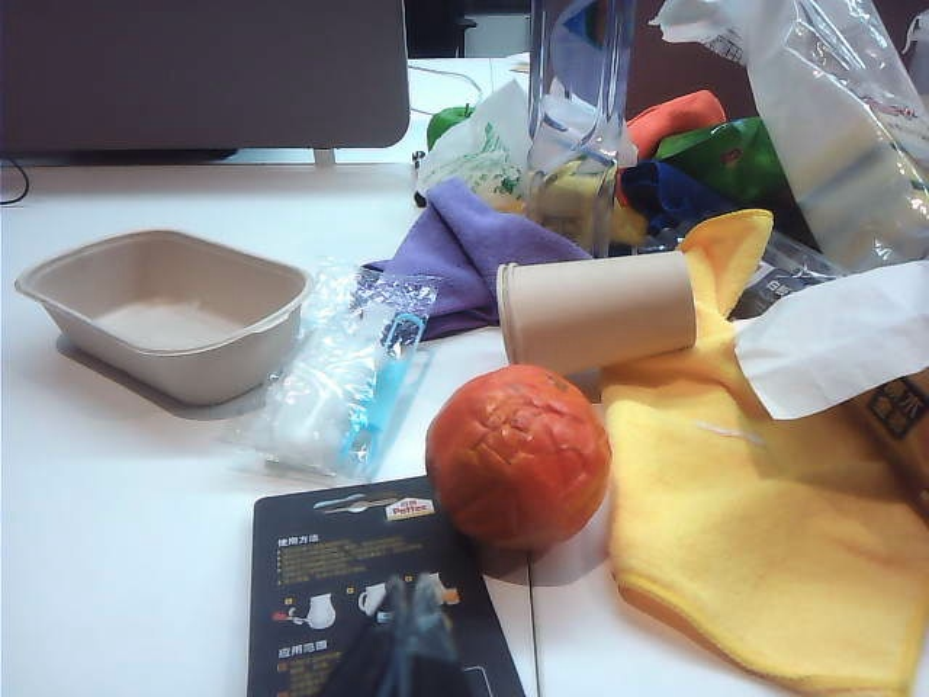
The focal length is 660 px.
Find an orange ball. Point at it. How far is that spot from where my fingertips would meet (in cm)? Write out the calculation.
Where the fingertips would meet: pixel (412, 614), depth ≈ 9.5 cm
Orange ball: pixel (517, 443), depth ≈ 24.5 cm
Ahead = object depth - fingertip depth = 24.5 - 9.5 = 15.0 cm
Right of the fingertips ≈ 2.4 cm
Down from the fingertips ≈ -0.3 cm
Total distance = sqrt(ahead^2 + right^2 + down^2) = sqrt(15.0^2 + 2.4^2 + (-0.3)^2) = 15.2 cm
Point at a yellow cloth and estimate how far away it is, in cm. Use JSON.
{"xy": [772, 537], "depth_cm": 27.8}
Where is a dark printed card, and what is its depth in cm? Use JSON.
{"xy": [330, 545], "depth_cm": 27.8}
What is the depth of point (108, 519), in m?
0.297
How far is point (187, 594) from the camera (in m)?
0.264
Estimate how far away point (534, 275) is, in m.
0.356
